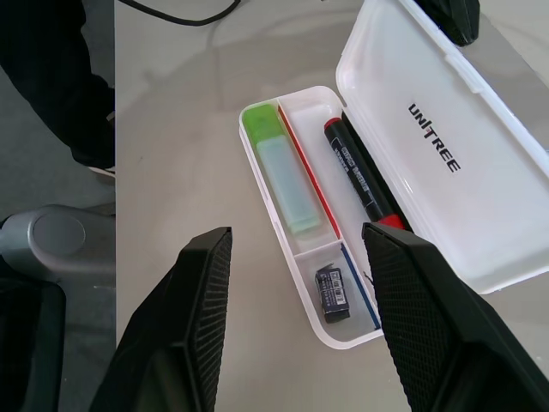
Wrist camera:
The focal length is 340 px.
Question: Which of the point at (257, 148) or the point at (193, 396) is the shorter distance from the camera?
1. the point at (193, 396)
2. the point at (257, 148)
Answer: 1. the point at (193, 396)

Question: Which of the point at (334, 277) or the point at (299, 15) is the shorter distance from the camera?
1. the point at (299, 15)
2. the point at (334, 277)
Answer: 2. the point at (334, 277)

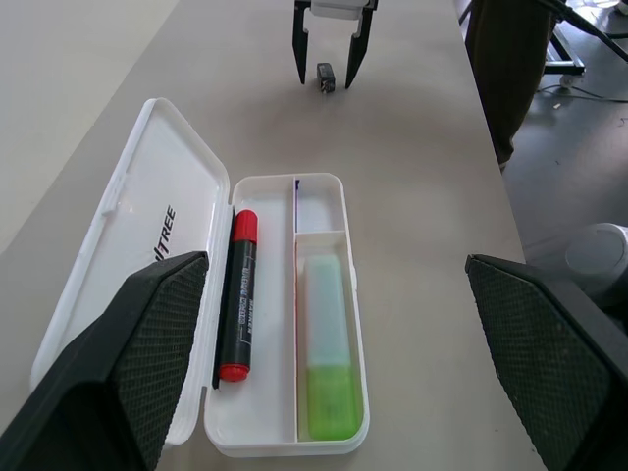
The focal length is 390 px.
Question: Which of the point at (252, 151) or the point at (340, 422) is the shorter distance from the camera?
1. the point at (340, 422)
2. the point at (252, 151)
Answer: 1. the point at (340, 422)

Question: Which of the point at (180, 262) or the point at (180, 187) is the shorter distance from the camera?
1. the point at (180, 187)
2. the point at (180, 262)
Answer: 2. the point at (180, 262)

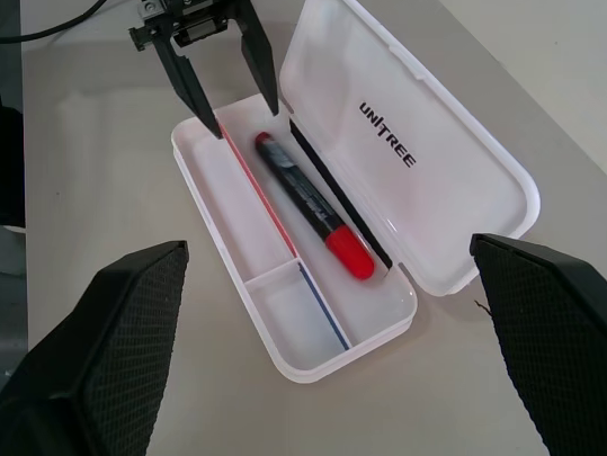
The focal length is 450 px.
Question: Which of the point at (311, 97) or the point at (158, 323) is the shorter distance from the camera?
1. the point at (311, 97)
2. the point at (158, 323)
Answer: 2. the point at (158, 323)

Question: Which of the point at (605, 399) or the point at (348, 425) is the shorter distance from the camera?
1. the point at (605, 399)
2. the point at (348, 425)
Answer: 1. the point at (605, 399)

